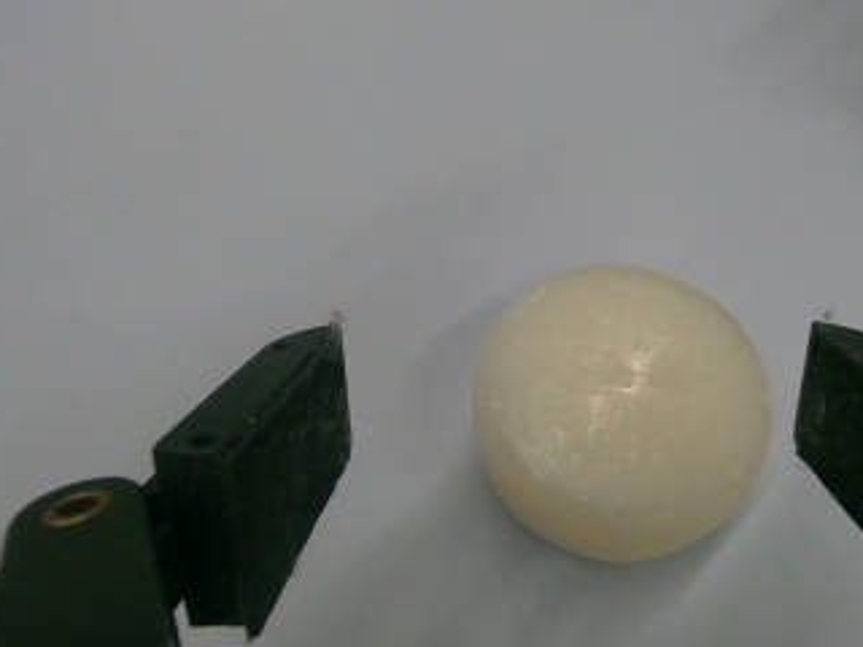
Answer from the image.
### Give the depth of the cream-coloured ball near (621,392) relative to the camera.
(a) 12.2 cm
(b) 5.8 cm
(a)

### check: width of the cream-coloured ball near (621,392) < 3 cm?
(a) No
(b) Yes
(a)

